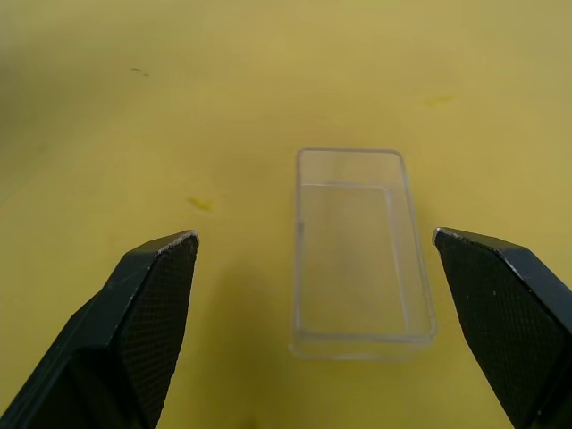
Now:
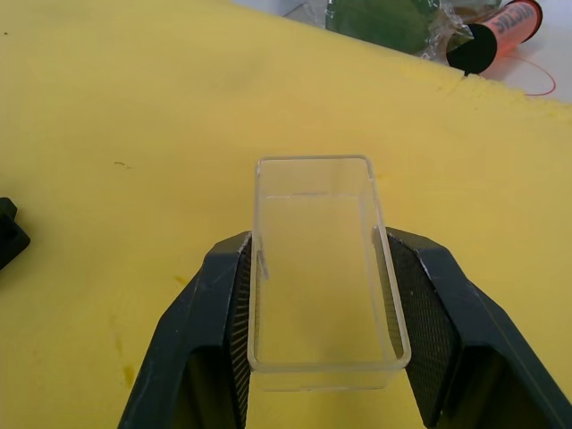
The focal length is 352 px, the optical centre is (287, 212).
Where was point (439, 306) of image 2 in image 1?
on the gripper
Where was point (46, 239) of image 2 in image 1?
[52, 147]
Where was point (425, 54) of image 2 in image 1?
out of view
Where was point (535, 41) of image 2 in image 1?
out of view
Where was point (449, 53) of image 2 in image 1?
out of view
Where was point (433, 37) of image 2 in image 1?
out of view
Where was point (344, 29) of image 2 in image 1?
out of view
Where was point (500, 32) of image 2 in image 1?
out of view
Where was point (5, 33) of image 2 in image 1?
out of view
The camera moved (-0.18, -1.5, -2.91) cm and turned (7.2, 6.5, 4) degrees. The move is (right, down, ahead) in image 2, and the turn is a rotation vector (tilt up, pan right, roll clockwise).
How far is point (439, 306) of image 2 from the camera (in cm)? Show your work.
In image 1: it moves with the camera, so can't triangulate
Depth by eye ~ 6.3 cm
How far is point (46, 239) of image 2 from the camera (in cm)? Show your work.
In image 1: (52, 147)
Lens distortion: small
With the camera's turn undone = (52, 147) rotated by (-7.2, -6.5, -4) degrees = (-10, 207)
Shift in x = -10 - 46 = -56 px
Pixels from centre = -10 - 287 = -297 px
Depth = (focal length * move right - pixels from centre * move ahead) / shift = (352 * (-0.18) - (-297) * (-2.91)) / (-56) = (-63.36 - 864.27) / (-56) = -927.63 / (-56) = 16.6 cm
